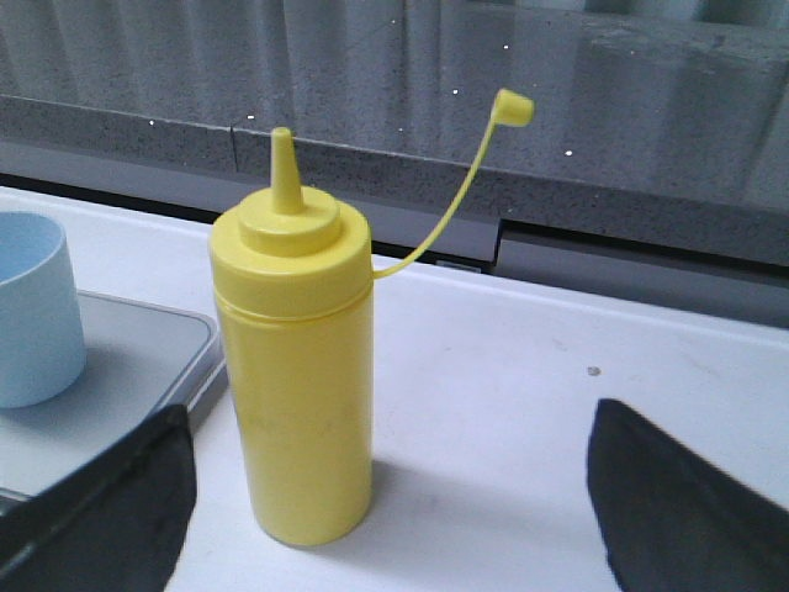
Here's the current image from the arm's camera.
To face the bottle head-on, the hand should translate 39mm left and 6mm up.
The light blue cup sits 253mm from the gripper's fingertips.
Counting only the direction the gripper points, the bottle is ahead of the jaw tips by 107mm.
